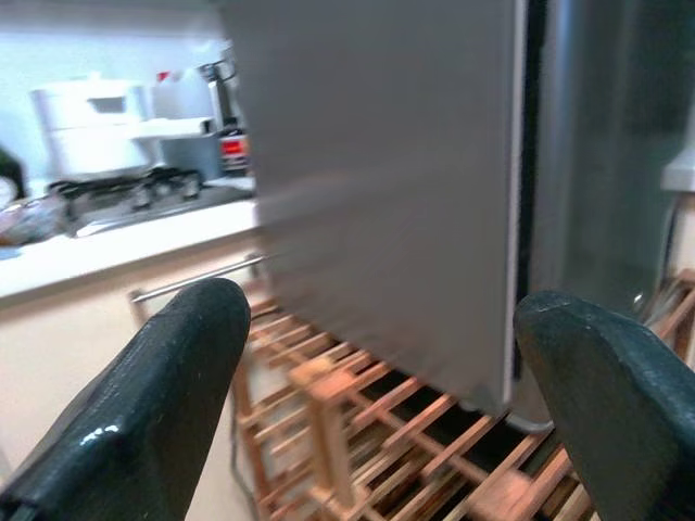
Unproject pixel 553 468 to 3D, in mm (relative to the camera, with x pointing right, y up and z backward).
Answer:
(162, -168, -355)

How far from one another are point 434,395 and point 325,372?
0.122 metres

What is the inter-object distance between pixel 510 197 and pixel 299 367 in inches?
12.42

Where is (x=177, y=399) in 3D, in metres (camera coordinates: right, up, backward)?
(-0.026, -0.021, -0.065)

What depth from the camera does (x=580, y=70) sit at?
10.53 inches

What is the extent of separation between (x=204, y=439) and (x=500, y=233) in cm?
28.5

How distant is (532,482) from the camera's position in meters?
0.348

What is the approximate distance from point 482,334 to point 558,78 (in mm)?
204

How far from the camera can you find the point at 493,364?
375 millimetres

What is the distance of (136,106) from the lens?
0.888 meters

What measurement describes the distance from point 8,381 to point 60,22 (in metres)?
0.854

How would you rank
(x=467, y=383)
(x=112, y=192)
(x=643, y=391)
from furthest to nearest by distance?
(x=112, y=192)
(x=467, y=383)
(x=643, y=391)

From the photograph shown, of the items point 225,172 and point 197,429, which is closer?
point 197,429

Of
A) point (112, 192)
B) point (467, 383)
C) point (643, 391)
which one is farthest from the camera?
point (112, 192)

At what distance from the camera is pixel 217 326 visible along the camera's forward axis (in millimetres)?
83

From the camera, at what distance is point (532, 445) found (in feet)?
1.212

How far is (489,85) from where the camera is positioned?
292 mm

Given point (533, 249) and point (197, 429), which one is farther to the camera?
point (533, 249)

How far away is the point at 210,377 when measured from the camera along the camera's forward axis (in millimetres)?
78

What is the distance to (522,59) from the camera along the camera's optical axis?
274 millimetres

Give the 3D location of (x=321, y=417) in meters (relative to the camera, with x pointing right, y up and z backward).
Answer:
(-0.033, -0.170, -0.477)

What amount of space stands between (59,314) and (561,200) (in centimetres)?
56.3

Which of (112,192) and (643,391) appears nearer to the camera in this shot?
(643,391)
